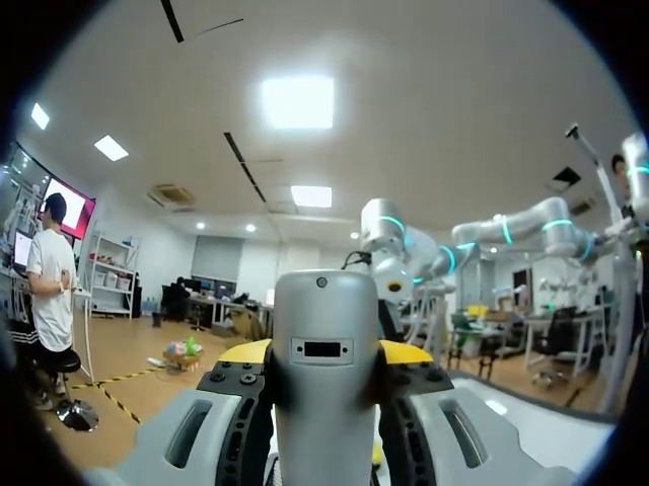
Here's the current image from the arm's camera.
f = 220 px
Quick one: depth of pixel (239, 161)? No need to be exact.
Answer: 245 centimetres
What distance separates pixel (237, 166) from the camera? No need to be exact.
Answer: 257 centimetres
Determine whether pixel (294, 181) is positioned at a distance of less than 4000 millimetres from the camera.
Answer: yep
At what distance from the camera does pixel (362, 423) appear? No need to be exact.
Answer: 7 centimetres
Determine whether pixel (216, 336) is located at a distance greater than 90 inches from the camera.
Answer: yep
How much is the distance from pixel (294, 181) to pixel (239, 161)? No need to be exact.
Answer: 86 centimetres
